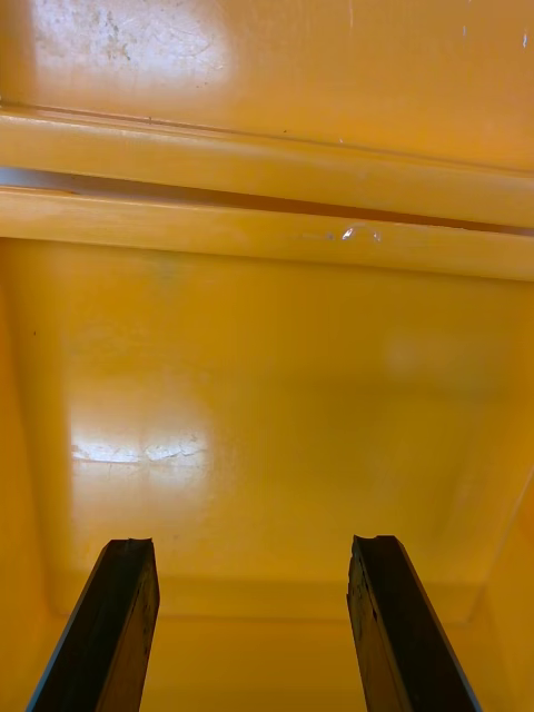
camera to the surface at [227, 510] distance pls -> 0.266 m.
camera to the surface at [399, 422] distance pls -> 0.246 m.
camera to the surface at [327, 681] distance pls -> 0.284 m.
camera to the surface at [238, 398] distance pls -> 0.236 m.
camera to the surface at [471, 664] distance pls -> 0.296 m.
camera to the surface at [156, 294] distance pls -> 0.212 m.
